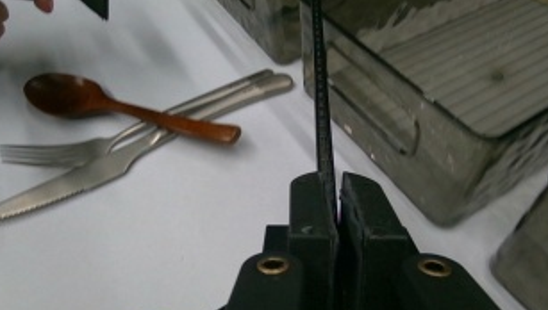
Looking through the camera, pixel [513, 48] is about 30.4 cm away.
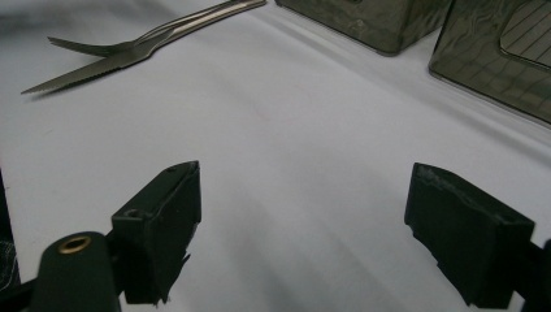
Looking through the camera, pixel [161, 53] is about 24.8 cm away.
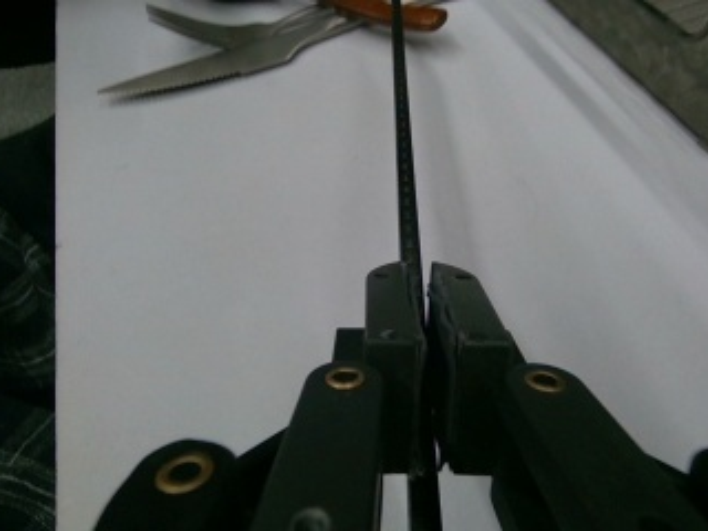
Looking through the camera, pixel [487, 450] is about 7.3 cm away.
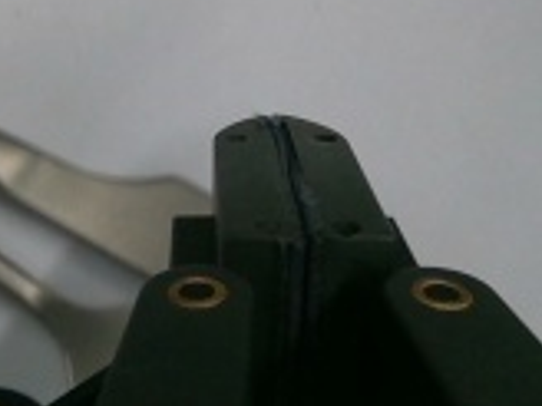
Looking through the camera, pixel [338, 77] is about 16.4 cm away.
